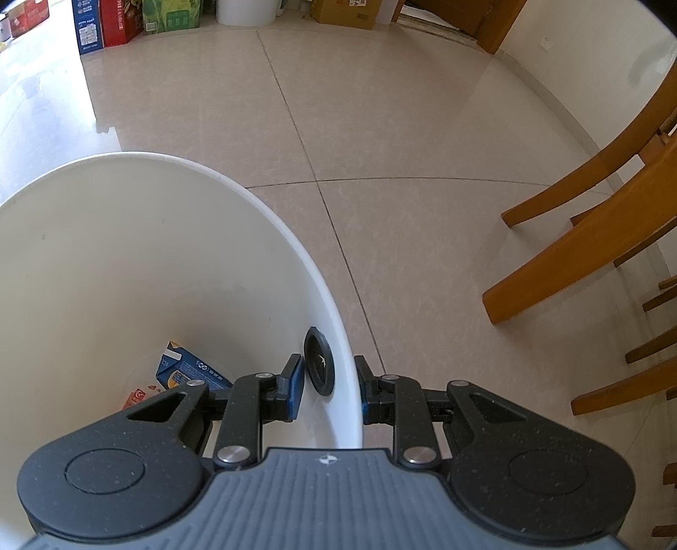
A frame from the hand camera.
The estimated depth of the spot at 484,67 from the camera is 48.6 in.
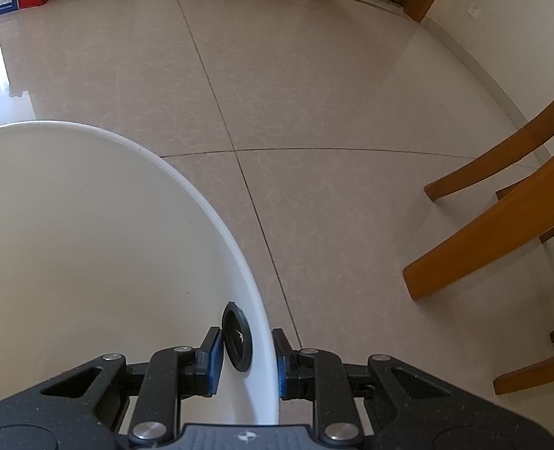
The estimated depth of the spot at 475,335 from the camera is 21.7 in.
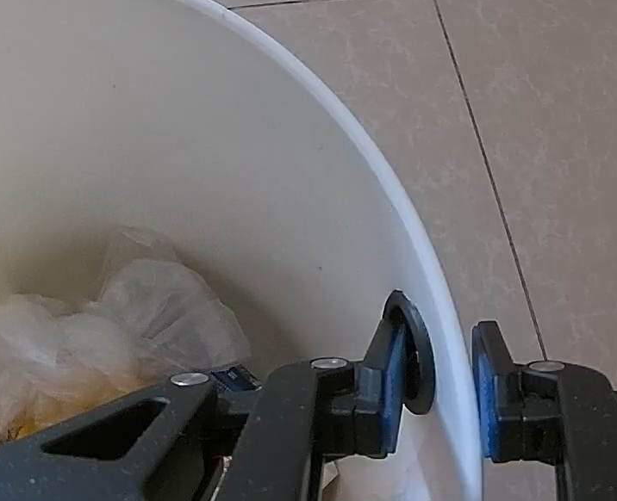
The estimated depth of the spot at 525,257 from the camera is 15.1 in.
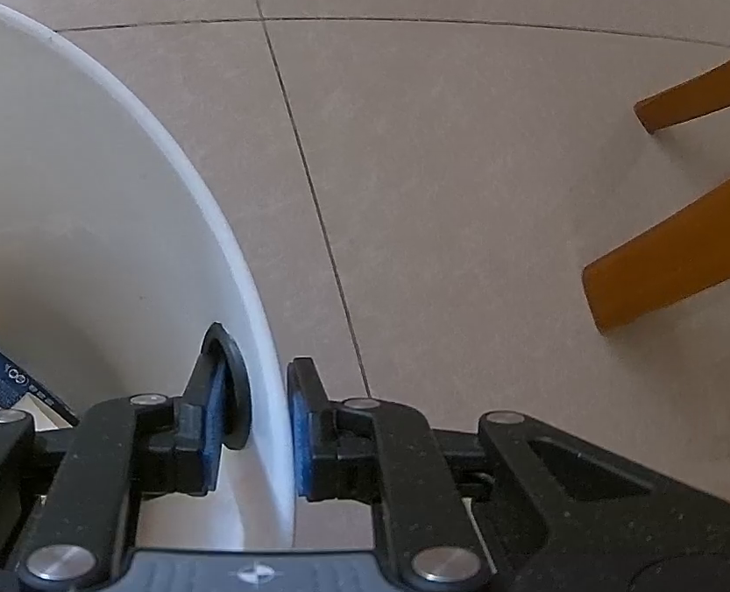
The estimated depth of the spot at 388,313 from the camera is 16.2 in.
